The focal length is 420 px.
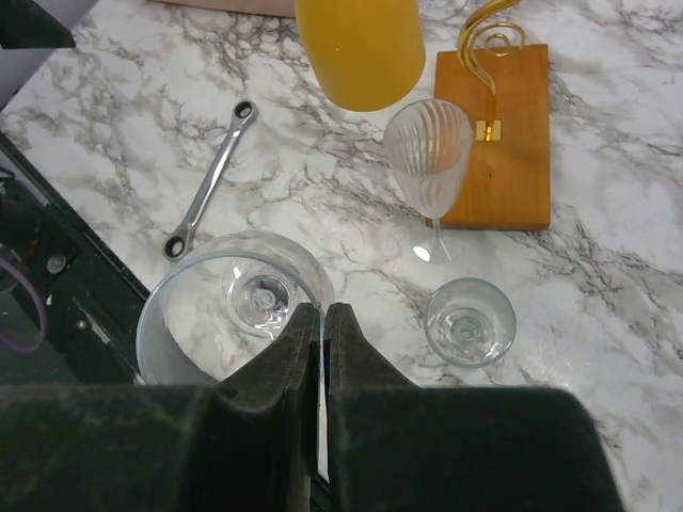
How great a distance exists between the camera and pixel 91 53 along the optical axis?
26.38 inches

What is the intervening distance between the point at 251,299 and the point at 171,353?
0.139ft

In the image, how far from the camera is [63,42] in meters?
0.357

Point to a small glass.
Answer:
(471,320)

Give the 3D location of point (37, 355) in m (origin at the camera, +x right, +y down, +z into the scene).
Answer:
(-0.401, 0.128, 0.542)

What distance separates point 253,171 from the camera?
53.3cm

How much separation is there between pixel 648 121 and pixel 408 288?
302mm

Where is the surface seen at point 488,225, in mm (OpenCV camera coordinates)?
(145, -33, 423)

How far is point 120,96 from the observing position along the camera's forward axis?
62.9 centimetres

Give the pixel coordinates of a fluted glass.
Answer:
(428,159)

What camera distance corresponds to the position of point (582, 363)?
387 millimetres

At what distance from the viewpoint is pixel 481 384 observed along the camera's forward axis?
404 mm

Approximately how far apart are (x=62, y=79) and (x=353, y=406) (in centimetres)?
84.3

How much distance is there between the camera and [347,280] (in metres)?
0.464

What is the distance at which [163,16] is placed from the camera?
65.0 cm

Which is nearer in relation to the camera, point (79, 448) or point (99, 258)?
point (79, 448)

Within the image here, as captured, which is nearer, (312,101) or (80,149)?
(312,101)

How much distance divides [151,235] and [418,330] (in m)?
0.365

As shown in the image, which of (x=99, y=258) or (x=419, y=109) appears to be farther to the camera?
(x=99, y=258)
